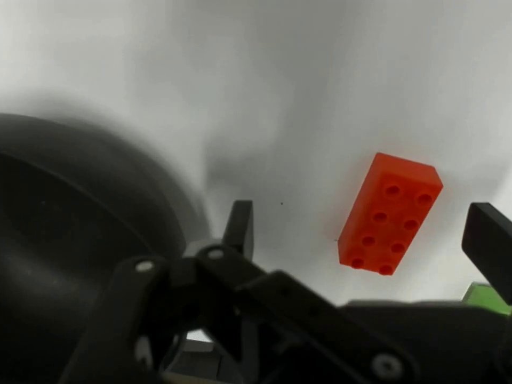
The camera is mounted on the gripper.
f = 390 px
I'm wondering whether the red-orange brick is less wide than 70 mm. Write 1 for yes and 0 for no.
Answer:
1
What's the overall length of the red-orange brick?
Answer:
Taking its longest dimension, the red-orange brick measures about 64 mm.
